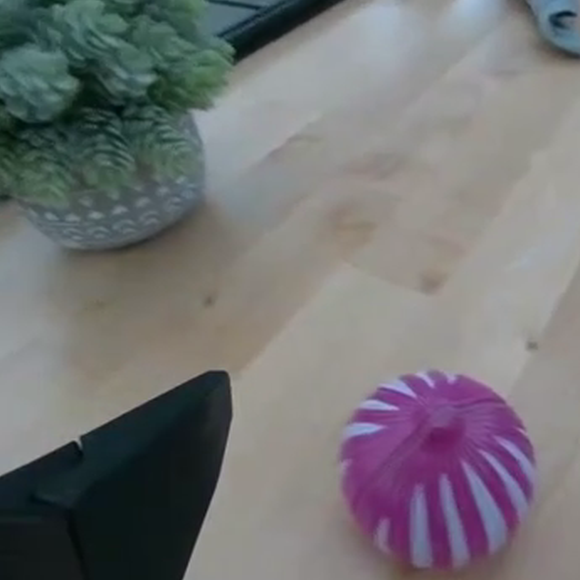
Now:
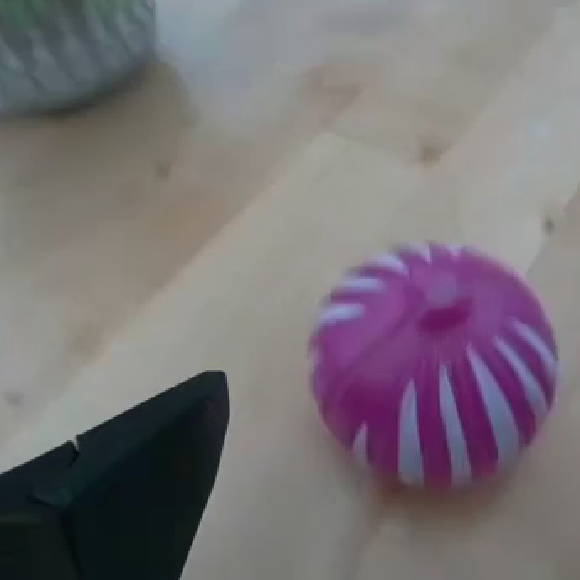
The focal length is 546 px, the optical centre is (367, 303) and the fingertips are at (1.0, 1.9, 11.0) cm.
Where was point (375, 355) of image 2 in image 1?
[392, 465]
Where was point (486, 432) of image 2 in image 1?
[480, 527]
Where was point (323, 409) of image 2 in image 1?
[352, 506]
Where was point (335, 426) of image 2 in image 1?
[361, 520]
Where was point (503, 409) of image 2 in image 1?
[492, 508]
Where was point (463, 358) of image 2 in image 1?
[459, 469]
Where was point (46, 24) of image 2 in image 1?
[125, 188]
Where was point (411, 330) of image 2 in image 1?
[419, 446]
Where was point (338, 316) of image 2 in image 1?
[362, 432]
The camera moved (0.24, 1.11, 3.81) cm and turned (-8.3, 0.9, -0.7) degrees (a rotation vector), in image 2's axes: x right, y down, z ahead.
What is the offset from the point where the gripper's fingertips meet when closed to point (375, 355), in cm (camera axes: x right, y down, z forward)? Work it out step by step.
In image 1: (392, 465)
Lens distortion: small
With the camera's turn undone = (392, 465) rotated by (8.3, -0.9, 0.7) degrees = (381, 382)
Shift in y = 382 - 355 = 27 px
Pixels from centre = 382 - 303 = 79 px
Depth = (focal length * move down - pixels from centre * move ahead) / shift = (546 * 1.11 - 79 * 3.81) / 27 = (606.06 - 300.99) / 27 = 305.07 / 27 = 11.3 cm
Right of the camera = (x - centre x) * depth / focal length = (375 - 367) * 11.3 / 546 = 0.2 cm
Down from the camera = (y - centre y) * depth / focal length = (355 - 303) * 11.3 / 546 = 1.1 cm
From the fingertips = (right, down, depth) - fingertips = (0.2, 1.1, 11.3) - (1.0, 1.9, 11.0) = (-0.8, -0.8, 0.3) cm
Would closing now pinch that exact spot? maybe
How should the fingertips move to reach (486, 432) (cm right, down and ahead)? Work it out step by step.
In image 1: (480, 527)
Lens distortion: small
With the camera's turn undone = (480, 527) rotated by (8.3, -0.9, 0.7) degrees = (464, 440)
Shift in x = 464 - 486 = -22 px
Pixels from centre = 464 - 367 = 97 px
Depth = (focal length * move right - pixels from centre * move ahead) / shift = (546 * 0.24 - 97 * 3.81) / (-22) = (131.04 - 369.57) / (-22) = -238.53 / (-22) = 10.8 cm
Right of the camera = (x - centre x) * depth / focal length = (486 - 367) * 10.8 / 546 = 2.4 cm
Down from the camera = (y - centre y) * depth / focal length = (432 - 303) * 10.8 / 546 = 2.6 cm
From the fingertips = (right, down, depth) - fingertips = (2.4, 2.6, 10.8) - (1.0, 1.9, 11.0) = (1.4, 0.7, -0.2) cm
Would closing now pinch that exact spot? yes
